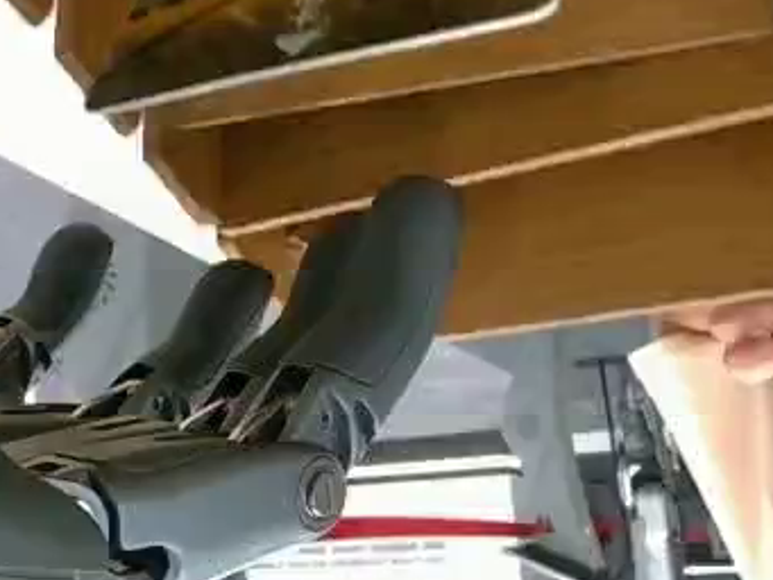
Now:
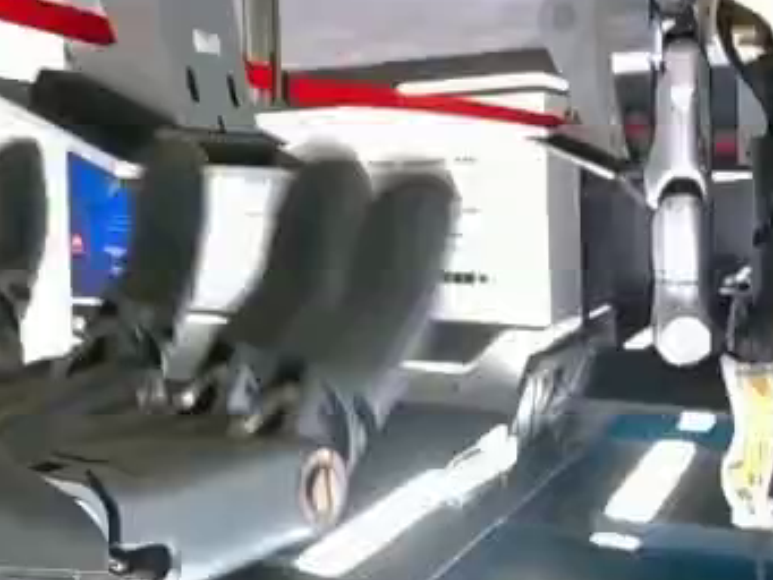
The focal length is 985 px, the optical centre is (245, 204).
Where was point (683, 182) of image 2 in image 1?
out of view
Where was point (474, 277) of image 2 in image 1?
out of view
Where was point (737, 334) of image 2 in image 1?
out of view
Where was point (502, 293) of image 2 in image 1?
out of view
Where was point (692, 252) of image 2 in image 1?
out of view
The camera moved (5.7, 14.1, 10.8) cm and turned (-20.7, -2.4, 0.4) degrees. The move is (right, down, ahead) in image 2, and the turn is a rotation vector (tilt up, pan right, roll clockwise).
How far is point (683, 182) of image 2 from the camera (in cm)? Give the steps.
Same point in image 1: out of view, so can't triangulate
Depth by eye ≈ 178.0 cm
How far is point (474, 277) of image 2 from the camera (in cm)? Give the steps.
Same point in image 1: out of view, so can't triangulate
Depth by eye ≈ 776.7 cm
